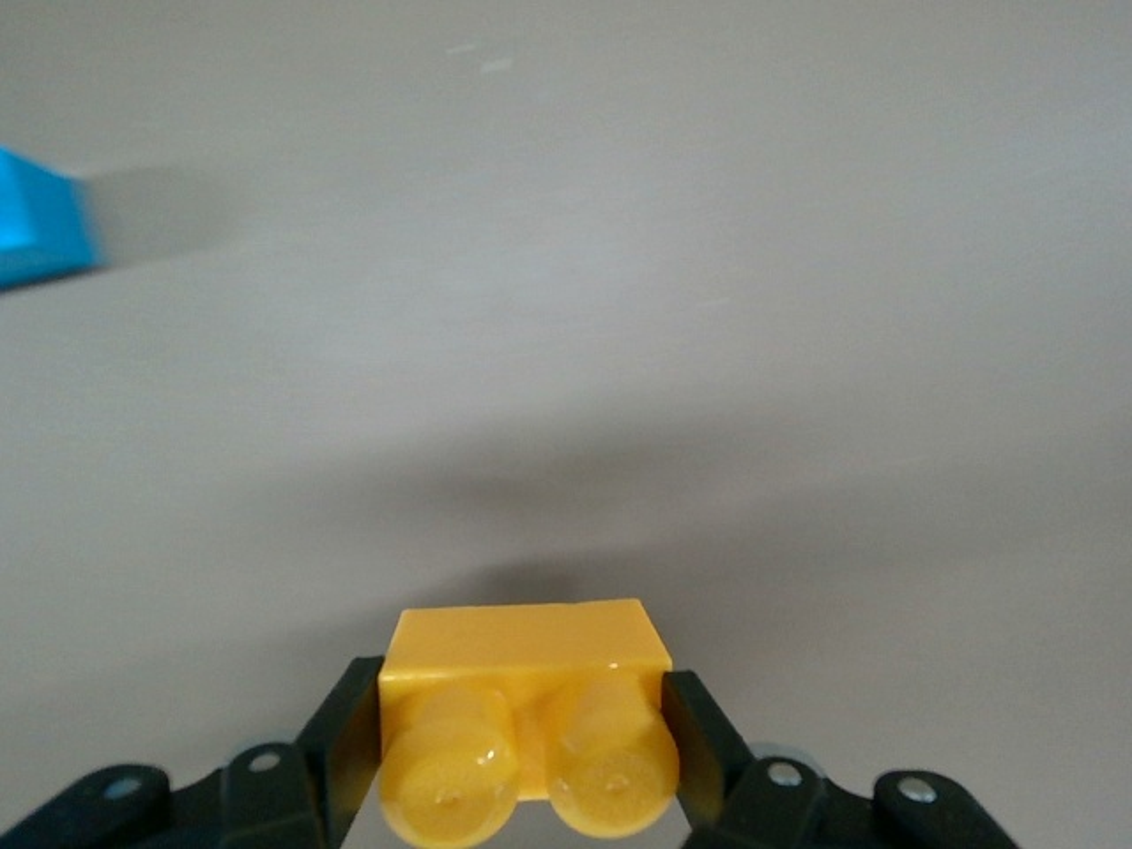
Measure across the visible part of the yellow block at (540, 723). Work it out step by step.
True span ~ 5.7 cm
Edges: (383, 731), (662, 718)
Apparent span = sqrt((662 - 383)**2 + (731 - 718)**2) = 279 px
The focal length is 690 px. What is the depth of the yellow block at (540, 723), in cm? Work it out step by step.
Depth = focal length * true span / apparent span = 690 * 5.7 / 279 = 14.1 cm
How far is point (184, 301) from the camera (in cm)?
25.2
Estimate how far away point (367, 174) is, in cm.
25.3
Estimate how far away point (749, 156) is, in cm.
26.4
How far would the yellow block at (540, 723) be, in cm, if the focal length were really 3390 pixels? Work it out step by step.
Depth = focal length * true span / apparent span = 3390 * 5.7 / 279 = 69.3 cm
